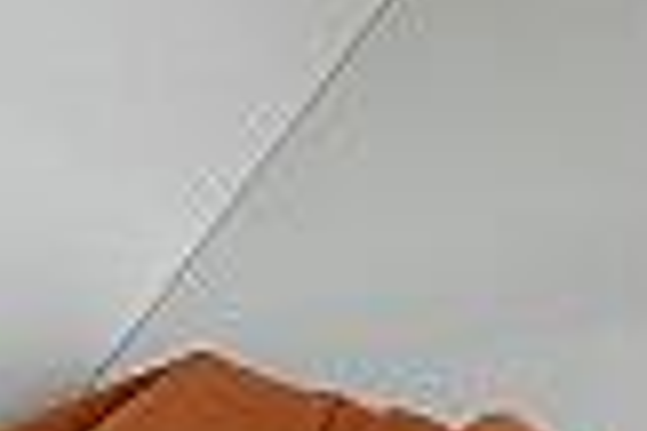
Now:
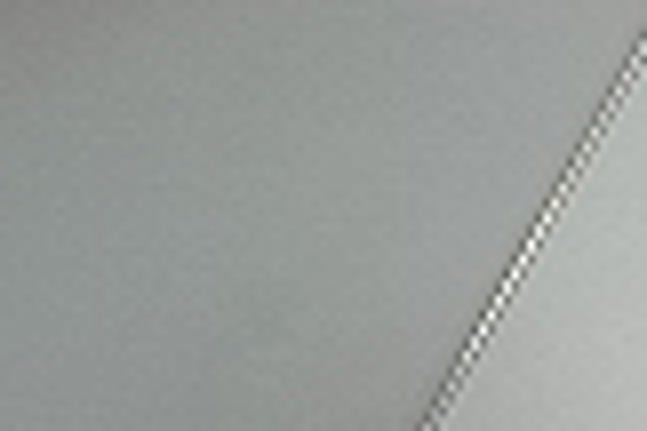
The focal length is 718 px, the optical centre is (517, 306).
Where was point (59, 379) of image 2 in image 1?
out of view
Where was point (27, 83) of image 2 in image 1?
[440, 369]
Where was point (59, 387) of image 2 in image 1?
out of view
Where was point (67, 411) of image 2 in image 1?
out of view
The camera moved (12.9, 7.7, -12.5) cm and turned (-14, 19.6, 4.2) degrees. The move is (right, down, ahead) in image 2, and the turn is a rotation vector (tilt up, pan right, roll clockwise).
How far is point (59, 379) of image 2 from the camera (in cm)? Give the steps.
Same point in image 1: out of view, so can't triangulate
Estimated depth ≈ 34.7 cm
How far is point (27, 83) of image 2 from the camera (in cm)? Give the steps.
Same point in image 1: (440, 369)
Lens distortion: small
Corrected for the turn = (440, 369) rotated by (14, -19.6, -4.2) degrees = (167, 204)
Parallax in x = 167 - 27 = 140 px
Pixels from centre = 167 - 517 = -350 px
Depth = (focal length * move right - pixels from centre * move ahead) / parallax = (718 * 12.9 - (-350) * (-12.5)) / 140 = (9262.2 - 4375) / 140 = 4887.2 / 140 = 34.9 cm
